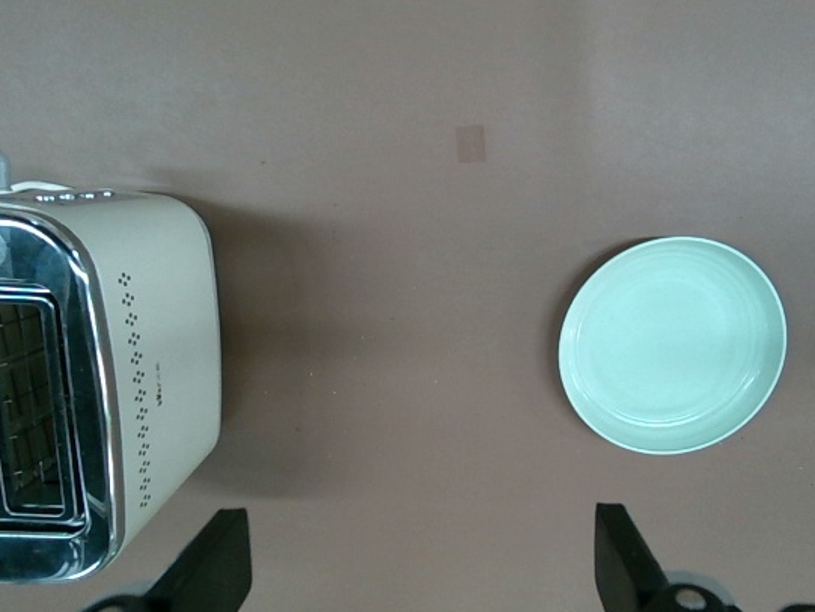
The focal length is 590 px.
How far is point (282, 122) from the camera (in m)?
0.489
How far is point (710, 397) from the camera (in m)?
0.534
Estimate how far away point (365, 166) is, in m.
0.497
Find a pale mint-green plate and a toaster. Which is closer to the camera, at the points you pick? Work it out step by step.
Pale mint-green plate: pixel (674, 333), depth ≈ 52.2 cm
Toaster: pixel (98, 351), depth ≈ 34.7 cm
Compare the depths: 34.7 < 52.2
Closer to the camera: toaster
